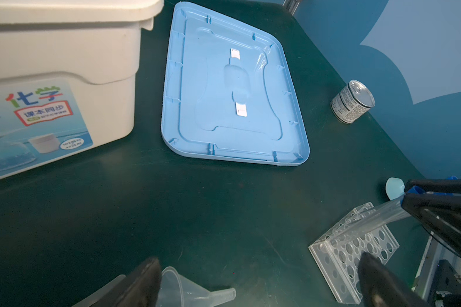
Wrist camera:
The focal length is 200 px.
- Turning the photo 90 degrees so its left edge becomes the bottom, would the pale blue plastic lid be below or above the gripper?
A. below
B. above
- A. below
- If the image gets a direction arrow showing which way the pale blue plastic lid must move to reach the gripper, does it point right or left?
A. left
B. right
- B. right
